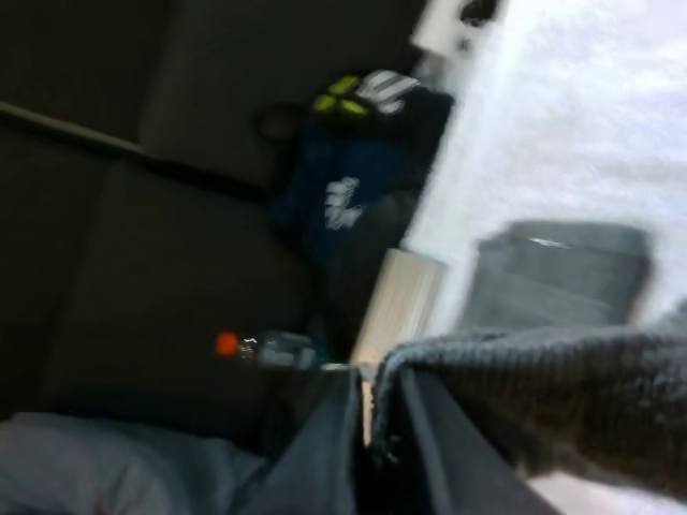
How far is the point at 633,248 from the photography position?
1.282 ft

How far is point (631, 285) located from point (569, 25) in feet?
0.693

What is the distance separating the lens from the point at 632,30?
16.94 inches

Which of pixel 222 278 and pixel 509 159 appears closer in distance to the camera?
pixel 509 159

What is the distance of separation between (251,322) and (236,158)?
30.1 cm

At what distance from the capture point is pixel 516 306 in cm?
45.7

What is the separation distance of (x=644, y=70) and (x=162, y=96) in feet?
2.462

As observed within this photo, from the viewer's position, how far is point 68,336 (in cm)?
108.0

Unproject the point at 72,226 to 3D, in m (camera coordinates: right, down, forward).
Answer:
(-0.436, -0.064, 1.032)

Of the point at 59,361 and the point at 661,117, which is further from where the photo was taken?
the point at 59,361

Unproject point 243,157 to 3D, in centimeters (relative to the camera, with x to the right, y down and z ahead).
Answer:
(-17.4, -17.9, 105.8)

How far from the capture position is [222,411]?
1217mm

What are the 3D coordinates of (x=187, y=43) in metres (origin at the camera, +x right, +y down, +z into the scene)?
(-0.234, -0.322, 0.943)

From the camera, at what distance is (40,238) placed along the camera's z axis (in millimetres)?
1020

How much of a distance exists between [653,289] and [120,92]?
0.853 m

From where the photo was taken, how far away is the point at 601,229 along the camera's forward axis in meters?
0.414

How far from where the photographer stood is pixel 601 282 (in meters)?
0.399

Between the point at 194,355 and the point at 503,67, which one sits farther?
the point at 194,355

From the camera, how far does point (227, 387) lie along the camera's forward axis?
3.952 feet

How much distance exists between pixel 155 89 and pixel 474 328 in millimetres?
699

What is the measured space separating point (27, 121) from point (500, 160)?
29.59 inches
